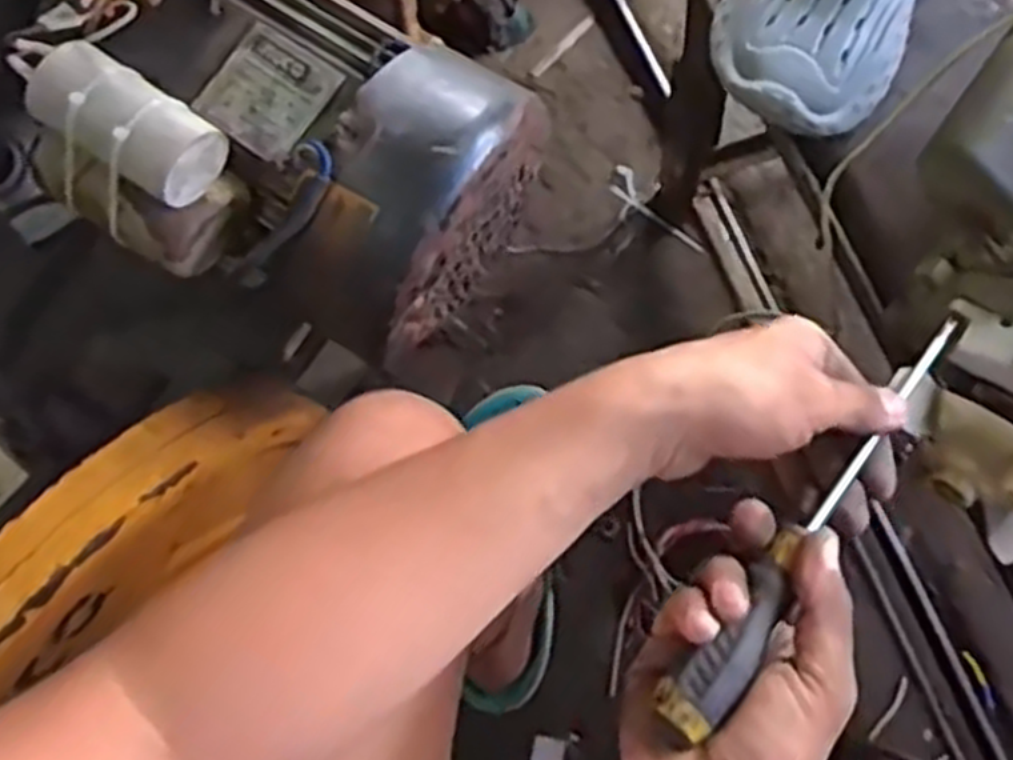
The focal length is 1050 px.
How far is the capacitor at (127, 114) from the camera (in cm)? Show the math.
Edge pixels: (37, 64), (214, 180)
Real size ≈ 11.4 cm
Apparent size = √((214 - 37)² + (180 - 64)²) = 212 px
Distance from the camera = focal length · real size / apparent size = 1050 · 11.4 / 212 = 56.5 cm
